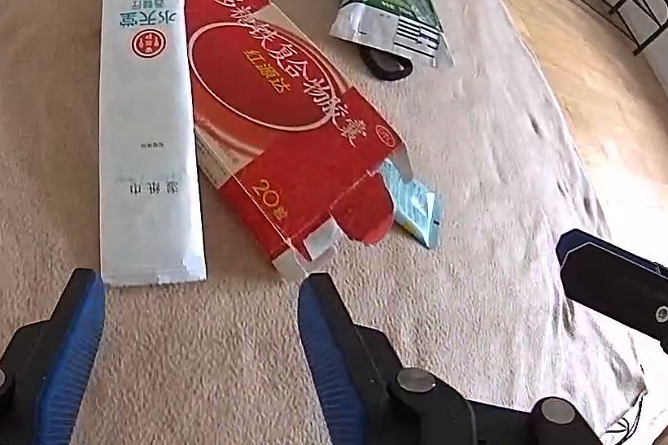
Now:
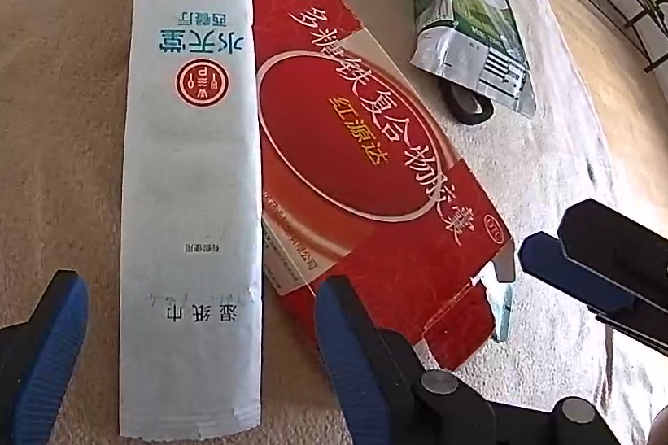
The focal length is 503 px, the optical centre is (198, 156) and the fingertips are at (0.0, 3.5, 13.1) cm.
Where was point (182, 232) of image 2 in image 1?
[138, 137]
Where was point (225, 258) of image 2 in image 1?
[168, 151]
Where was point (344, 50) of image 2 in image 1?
[255, 19]
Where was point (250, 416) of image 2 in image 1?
[196, 268]
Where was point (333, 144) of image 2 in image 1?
[246, 80]
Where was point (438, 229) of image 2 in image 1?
[335, 135]
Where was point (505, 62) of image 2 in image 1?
[417, 27]
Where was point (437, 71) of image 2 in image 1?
[353, 38]
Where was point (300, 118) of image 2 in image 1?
[221, 64]
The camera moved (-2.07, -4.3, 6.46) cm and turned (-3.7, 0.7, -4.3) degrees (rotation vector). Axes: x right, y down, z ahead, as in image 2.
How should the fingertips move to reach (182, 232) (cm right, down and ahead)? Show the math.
Match in image 1: (138, 137)
Lens distortion: small
Corrected for the turn = (138, 137) rotated by (3.7, -0.7, 4.3) degrees = (134, 100)
Disparity in y = 100 - 232 = -132 px
Pixels from centre = 100 - 156 = -56 px
Depth = (focal length * move down - pixels from centre * move ahead) / disparity = (503 * (-4.3) - (-56) * 6.46) / (-132) = (-2162.9 - (-361.76)) / (-132) = -1801.14 / (-132) = 13.6 cm
Right of the camera = (x - centre x) * depth / focal length = (182 - 198) * 13.6 / 503 = -0.4 cm
Down from the camera = (y - centre y) * depth / focal length = (232 - 156) * 13.6 / 503 = 2.1 cm
From the fingertips = (right, down, depth) - fingertips = (-0.4, 2.1, 13.6) - (0.0, 3.5, 13.1) = (-0.4, -1.4, 0.5) cm
Would closing now pinch that exact spot? maybe
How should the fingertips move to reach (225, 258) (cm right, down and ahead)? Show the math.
Match in image 1: (168, 151)
Lens distortion: small
Corrected for the turn = (168, 151) rotated by (3.7, -0.7, 4.3) degrees = (163, 116)
Disparity in y = 116 - 258 = -142 px
Pixels from centre = 116 - 156 = -40 px
Depth = (focal length * move down - pixels from centre * move ahead) / disparity = (503 * (-4.3) - (-40) * 6.46) / (-142) = (-2162.9 - (-258.4)) / (-142) = -1904.5 / (-142) = 13.4 cm
Right of the camera = (x - centre x) * depth / focal length = (225 - 198) * 13.4 / 503 = 0.7 cm
Down from the camera = (y - centre y) * depth / focal length = (258 - 156) * 13.4 / 503 = 2.7 cm
From the fingertips = (right, down, depth) - fingertips = (0.7, 2.7, 13.4) - (0.0, 3.5, 13.1) = (0.7, -0.8, 0.3) cm
Would closing now pinch that exact spot? maybe
